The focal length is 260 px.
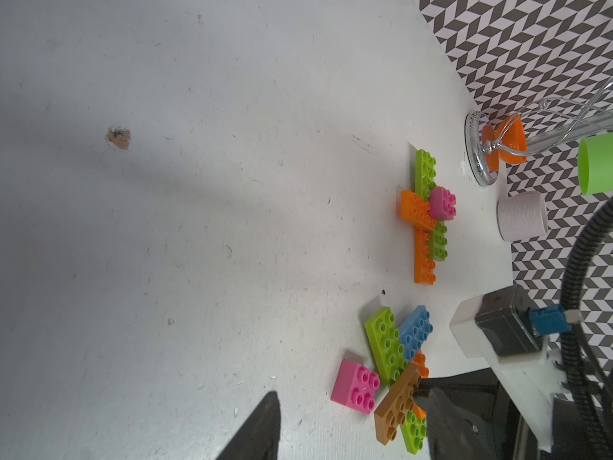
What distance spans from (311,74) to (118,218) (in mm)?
195

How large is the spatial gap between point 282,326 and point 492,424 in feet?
0.526

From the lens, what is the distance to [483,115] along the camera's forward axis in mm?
533

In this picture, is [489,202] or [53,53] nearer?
[53,53]

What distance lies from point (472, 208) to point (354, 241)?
36.0cm

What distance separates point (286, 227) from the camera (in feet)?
0.689

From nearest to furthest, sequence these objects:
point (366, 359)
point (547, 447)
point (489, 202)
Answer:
point (547, 447) < point (366, 359) < point (489, 202)

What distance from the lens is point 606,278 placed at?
50.7 centimetres

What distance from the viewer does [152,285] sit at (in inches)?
5.95

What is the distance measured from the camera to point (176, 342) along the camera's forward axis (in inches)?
6.02

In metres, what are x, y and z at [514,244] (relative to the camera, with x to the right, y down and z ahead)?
(0.580, 0.038, 0.666)

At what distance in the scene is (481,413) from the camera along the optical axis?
172 mm

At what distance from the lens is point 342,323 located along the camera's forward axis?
0.759 ft

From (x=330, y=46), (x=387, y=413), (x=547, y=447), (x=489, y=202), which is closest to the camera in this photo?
(x=547, y=447)

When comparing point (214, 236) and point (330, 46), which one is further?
point (330, 46)

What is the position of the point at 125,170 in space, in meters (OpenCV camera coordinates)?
(-0.094, -0.028, 0.152)

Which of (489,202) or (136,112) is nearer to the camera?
(136,112)

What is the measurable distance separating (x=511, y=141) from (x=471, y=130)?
0.423 ft

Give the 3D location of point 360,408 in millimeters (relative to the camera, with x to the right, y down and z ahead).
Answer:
(46, 141, 211)

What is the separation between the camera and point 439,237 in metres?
0.323

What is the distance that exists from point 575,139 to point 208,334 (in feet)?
2.942

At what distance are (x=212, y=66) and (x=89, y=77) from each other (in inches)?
2.75

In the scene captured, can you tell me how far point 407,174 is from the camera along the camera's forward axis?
33.8 centimetres
